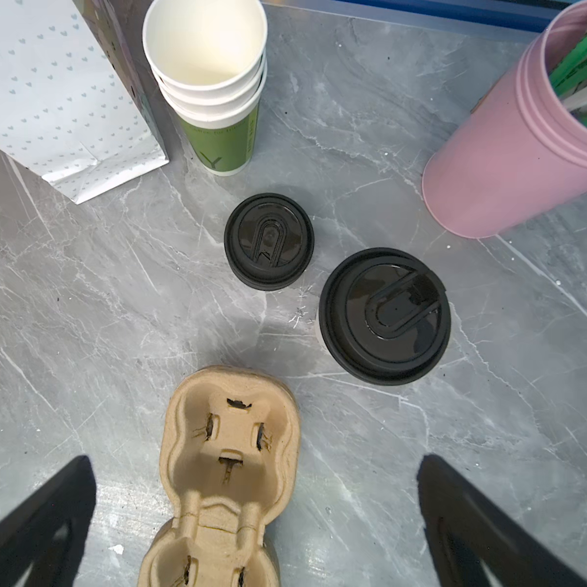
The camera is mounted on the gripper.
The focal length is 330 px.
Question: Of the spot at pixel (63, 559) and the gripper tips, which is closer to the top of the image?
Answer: the gripper tips

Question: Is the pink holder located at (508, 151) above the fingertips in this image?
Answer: yes

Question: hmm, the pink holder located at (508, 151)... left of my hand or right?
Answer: right

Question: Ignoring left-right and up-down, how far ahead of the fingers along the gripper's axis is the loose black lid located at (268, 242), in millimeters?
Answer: about 237 mm

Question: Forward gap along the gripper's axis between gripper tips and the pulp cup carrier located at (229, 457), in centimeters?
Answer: about 13.2 cm

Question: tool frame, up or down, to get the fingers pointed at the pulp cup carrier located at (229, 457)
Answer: down

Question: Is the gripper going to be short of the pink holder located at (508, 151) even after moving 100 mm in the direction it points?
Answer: yes

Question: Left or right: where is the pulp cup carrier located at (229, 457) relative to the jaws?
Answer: left

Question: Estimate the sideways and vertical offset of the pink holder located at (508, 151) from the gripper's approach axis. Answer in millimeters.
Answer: right: 188 mm, up: 62 mm

